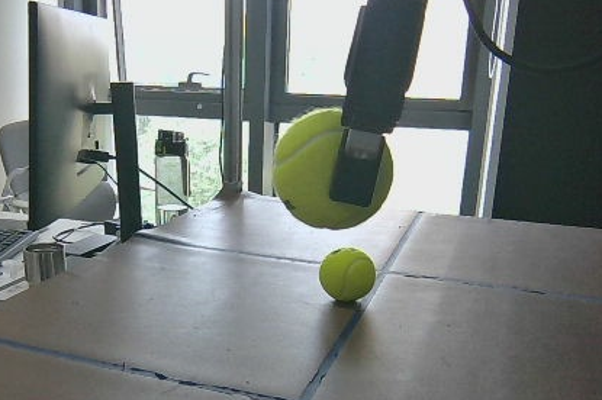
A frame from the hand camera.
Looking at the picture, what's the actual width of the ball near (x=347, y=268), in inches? ~2.6 inches.
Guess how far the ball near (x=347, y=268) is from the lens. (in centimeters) ~79.5 centimeters.
